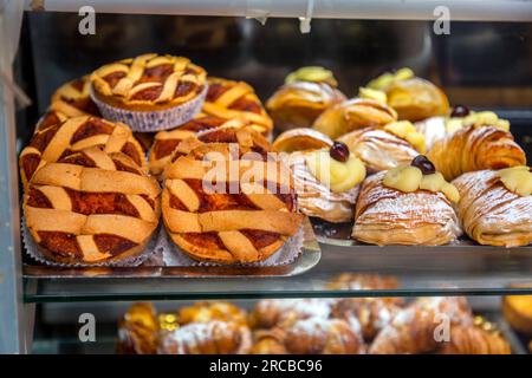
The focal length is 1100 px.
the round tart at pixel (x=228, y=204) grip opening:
10 cm
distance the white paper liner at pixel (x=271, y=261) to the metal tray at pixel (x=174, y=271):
7 cm
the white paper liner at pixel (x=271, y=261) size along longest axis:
10 cm
